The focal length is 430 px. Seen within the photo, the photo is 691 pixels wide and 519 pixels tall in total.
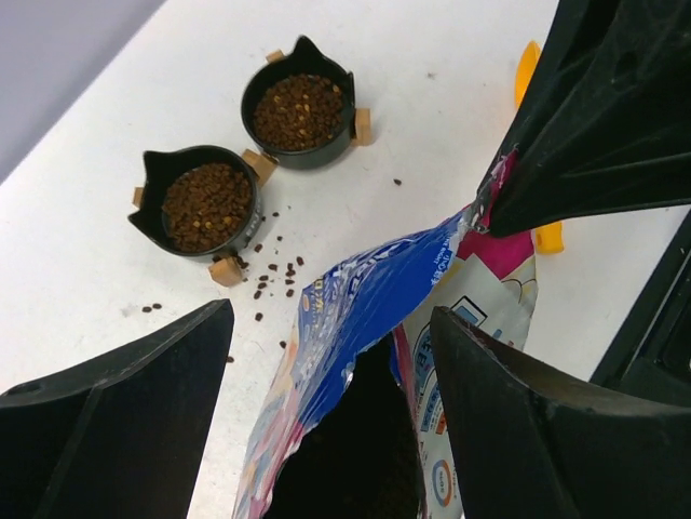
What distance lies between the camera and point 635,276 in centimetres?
42.8

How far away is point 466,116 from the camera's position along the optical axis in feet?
1.612

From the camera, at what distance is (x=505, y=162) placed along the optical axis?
14.8 centimetres

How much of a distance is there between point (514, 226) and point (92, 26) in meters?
0.613

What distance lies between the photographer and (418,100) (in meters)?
0.503

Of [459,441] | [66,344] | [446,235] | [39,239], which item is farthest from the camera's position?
[39,239]

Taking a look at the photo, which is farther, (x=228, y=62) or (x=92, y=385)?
(x=228, y=62)

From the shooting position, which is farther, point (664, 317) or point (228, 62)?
point (228, 62)

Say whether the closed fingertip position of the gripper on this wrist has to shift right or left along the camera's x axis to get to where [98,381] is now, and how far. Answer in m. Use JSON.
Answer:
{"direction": "left", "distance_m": 0.041}

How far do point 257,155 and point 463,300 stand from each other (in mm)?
339

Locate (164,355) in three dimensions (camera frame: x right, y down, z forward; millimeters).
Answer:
(-40, 21, 96)

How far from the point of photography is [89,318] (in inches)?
18.91

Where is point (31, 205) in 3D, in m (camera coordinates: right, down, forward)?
(-0.391, -0.073, 0.526)

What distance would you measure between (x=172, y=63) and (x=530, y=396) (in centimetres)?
62.0

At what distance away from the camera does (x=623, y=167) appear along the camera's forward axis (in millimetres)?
131

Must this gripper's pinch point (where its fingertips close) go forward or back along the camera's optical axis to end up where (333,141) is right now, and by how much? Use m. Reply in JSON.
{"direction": "forward", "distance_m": 0.295}

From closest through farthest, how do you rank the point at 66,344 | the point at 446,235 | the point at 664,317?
the point at 446,235 < the point at 664,317 < the point at 66,344

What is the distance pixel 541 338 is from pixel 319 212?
0.881 feet

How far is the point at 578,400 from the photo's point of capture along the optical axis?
7.0 centimetres

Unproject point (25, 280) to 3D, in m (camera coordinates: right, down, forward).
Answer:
(-0.380, 0.019, 0.501)

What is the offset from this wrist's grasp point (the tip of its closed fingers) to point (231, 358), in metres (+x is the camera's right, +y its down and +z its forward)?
(-0.114, 0.083, 0.302)

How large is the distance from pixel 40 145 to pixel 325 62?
1.278ft

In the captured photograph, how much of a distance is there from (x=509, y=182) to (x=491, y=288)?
5.7 cm

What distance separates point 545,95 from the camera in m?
0.132

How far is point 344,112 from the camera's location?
47.3 centimetres

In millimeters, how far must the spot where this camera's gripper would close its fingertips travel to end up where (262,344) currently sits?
320

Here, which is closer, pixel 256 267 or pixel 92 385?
pixel 92 385
